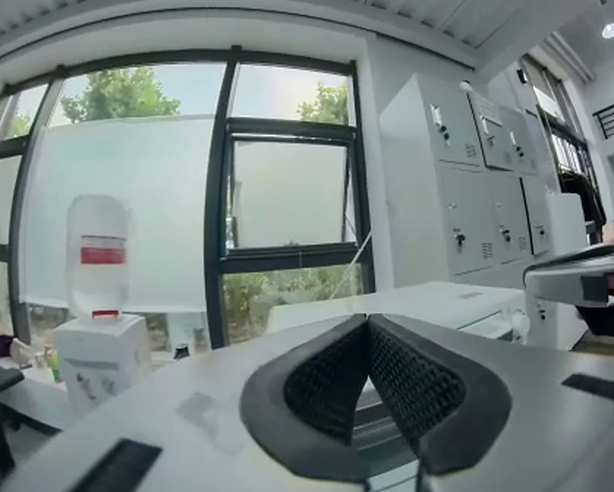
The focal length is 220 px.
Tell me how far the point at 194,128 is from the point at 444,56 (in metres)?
2.100

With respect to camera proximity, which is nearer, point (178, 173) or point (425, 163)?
point (425, 163)

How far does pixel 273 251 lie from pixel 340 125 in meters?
0.955

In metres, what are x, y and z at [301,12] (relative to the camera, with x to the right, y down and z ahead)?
(-0.146, -1.552, 1.032)

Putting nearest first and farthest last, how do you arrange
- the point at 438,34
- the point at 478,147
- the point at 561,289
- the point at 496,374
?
the point at 496,374 → the point at 561,289 → the point at 478,147 → the point at 438,34

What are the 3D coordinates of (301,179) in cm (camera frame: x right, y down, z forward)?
(-4.8, -43.7, 143.8)

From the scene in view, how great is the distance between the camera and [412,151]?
81.8 cm

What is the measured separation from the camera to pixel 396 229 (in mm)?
1034

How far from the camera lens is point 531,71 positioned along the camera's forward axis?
6.018ft

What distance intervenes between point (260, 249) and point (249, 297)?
309mm

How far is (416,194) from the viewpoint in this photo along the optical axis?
82.5cm

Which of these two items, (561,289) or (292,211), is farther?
(292,211)

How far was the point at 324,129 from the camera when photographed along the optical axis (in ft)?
4.469

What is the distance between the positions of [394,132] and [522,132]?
0.819 m

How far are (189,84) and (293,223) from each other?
1.250m

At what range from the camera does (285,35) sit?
1.165 metres

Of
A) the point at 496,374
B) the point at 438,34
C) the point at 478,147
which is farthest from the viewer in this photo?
the point at 438,34

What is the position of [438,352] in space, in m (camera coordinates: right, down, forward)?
(0.041, 0.037, 0.063)

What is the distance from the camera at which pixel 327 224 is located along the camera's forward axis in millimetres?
1469

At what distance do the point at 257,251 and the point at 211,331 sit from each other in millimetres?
511

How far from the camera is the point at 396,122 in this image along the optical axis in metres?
0.916

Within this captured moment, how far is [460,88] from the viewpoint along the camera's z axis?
72.8 centimetres

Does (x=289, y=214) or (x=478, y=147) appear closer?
(x=478, y=147)
